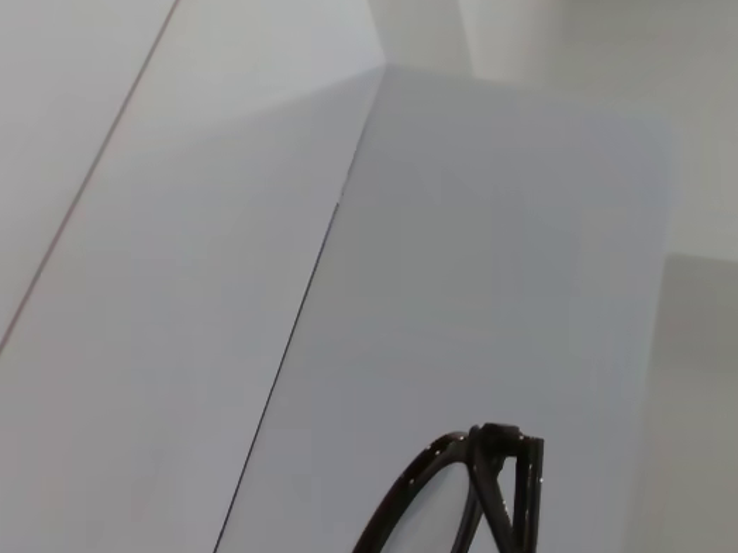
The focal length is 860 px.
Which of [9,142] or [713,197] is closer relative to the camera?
[9,142]

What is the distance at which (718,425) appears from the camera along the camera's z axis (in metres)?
1.716

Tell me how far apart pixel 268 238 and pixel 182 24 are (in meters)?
0.247

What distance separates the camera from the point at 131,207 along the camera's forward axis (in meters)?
0.654

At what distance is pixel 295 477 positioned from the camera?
0.882m

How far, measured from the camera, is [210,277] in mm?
774

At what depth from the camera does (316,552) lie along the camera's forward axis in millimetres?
846

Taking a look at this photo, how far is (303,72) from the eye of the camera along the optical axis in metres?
0.893

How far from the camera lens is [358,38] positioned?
102.1cm

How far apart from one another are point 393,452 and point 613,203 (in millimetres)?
382

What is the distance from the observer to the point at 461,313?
36.86 inches

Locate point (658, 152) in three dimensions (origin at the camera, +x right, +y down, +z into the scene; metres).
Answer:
(0.342, -0.147, 1.010)

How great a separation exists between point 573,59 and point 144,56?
1.855m

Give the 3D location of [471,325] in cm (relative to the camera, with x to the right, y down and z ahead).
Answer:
(11.1, 5.4, 92.8)

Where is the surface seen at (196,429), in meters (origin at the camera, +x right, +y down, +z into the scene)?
(-0.158, 0.141, 0.794)

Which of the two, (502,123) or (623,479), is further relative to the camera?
(502,123)

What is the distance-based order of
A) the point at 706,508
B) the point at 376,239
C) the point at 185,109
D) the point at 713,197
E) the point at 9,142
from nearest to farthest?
the point at 9,142 → the point at 185,109 → the point at 376,239 → the point at 706,508 → the point at 713,197

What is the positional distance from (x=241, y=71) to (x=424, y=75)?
38.1 cm

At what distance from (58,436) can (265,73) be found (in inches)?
15.24

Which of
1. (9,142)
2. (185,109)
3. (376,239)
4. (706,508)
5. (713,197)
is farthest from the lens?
(713,197)

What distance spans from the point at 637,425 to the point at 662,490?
2.993ft

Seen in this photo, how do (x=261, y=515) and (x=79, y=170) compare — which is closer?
(x=79, y=170)

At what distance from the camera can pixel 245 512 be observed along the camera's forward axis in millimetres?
874
